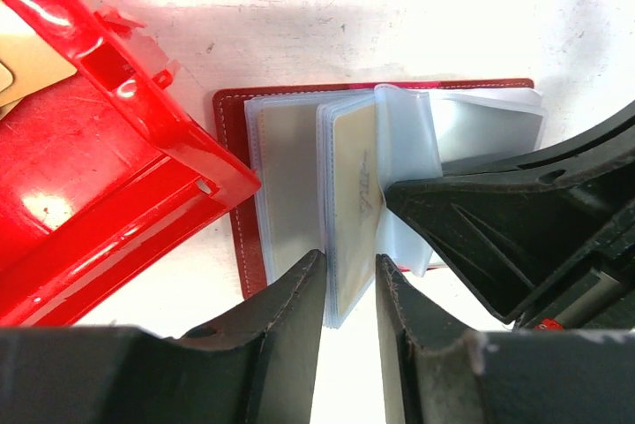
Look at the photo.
(1) How far would my fingertips travel in a straight line to get to the gold card located at <38, 66>, in millimeters?
Solution: 122 millimeters
(2) How far forward is the red tray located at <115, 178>, measured from the fingertips along where the gripper points, in millimeters?
Solution: 25 millimeters
(3) Align with the red tray: left or right?
Solution: left
